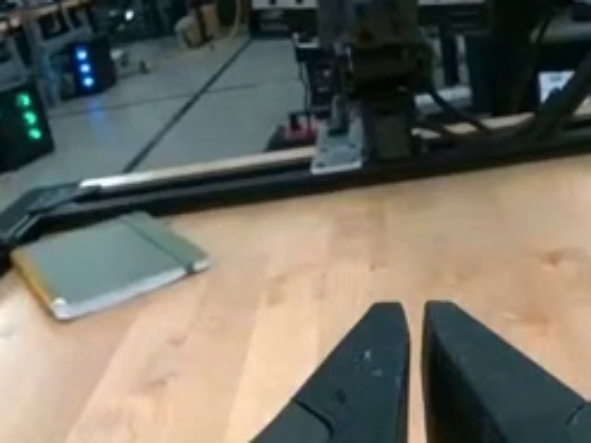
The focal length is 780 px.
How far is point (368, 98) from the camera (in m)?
0.752
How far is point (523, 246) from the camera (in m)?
0.575
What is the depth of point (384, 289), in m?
0.548
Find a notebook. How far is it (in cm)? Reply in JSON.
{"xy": [91, 265], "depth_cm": 65.7}
